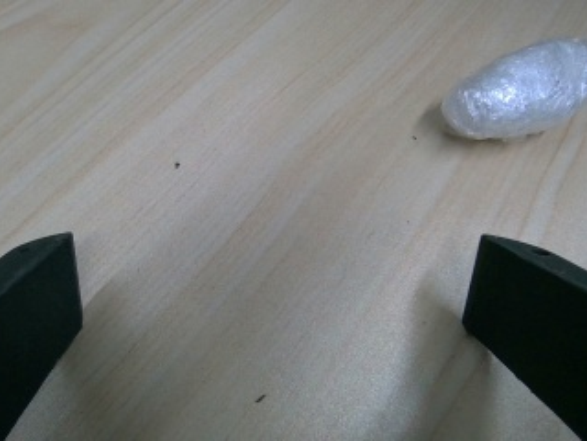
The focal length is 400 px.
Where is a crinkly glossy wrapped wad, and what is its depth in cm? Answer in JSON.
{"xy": [532, 87], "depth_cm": 11.0}
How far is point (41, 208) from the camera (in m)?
0.112
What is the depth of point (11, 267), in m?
0.066
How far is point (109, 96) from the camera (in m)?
0.130
